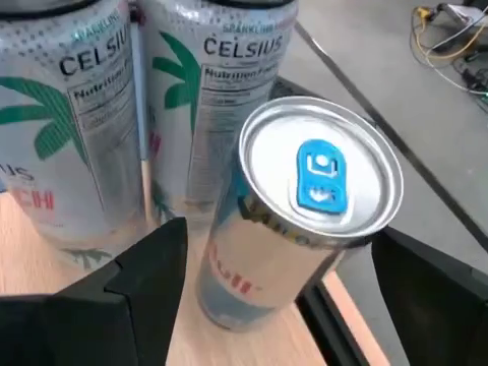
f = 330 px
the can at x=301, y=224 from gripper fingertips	1 in
